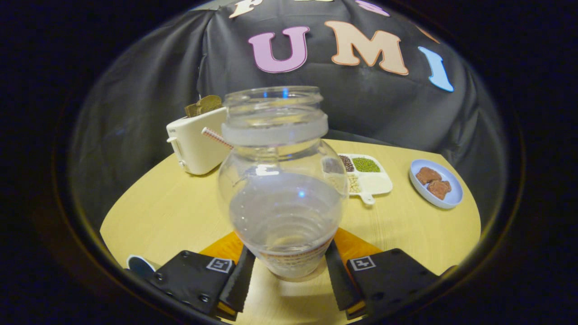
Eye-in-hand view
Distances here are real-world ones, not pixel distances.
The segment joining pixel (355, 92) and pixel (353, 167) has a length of 43 cm.
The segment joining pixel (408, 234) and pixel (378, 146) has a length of 37 cm.
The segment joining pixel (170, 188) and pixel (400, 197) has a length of 56 cm.
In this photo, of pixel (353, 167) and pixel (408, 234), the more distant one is pixel (353, 167).
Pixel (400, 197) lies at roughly 25 cm from the camera.
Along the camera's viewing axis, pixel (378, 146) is 45 cm out.
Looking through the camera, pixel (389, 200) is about 24 cm away.
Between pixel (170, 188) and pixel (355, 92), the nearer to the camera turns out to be pixel (170, 188).
